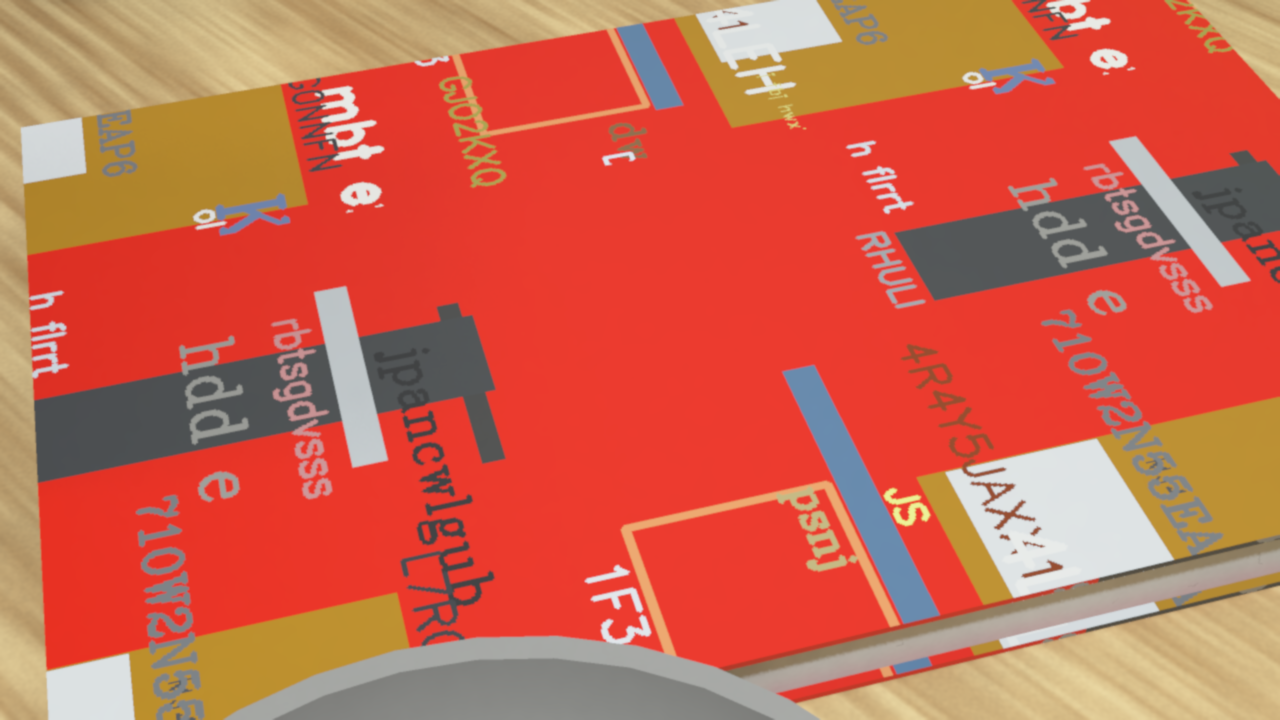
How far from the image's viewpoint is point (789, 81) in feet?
1.01

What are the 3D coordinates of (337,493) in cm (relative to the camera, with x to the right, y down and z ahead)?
(-4.1, 1.8, 24.2)

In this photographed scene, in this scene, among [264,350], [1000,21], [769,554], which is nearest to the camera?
[769,554]

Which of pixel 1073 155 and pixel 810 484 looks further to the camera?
pixel 1073 155

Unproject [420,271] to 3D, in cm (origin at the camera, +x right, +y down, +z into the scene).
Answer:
(-3.3, -1.3, 27.5)

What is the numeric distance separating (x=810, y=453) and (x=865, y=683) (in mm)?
33

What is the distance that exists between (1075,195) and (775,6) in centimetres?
7.1

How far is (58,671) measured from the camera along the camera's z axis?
222 millimetres

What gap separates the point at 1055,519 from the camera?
237 mm

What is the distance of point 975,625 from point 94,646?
111 mm

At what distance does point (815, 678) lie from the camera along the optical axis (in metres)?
0.23

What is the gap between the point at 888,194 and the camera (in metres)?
0.29

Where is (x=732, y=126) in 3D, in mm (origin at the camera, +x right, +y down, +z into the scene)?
(15, -39, 300)

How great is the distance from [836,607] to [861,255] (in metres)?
0.07

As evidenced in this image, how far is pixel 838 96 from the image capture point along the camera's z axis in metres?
0.31

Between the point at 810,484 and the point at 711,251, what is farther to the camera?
the point at 711,251

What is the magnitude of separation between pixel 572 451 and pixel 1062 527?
0.216 ft

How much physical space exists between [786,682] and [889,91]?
0.389ft

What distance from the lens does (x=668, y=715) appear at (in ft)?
0.65

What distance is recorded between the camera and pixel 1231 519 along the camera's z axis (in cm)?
23.6

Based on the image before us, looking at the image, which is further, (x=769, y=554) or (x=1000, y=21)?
(x=1000, y=21)

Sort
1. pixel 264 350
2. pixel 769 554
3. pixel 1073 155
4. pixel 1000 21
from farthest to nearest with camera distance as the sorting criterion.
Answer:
1. pixel 1000 21
2. pixel 1073 155
3. pixel 264 350
4. pixel 769 554

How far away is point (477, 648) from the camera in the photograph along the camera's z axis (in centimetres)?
19.7
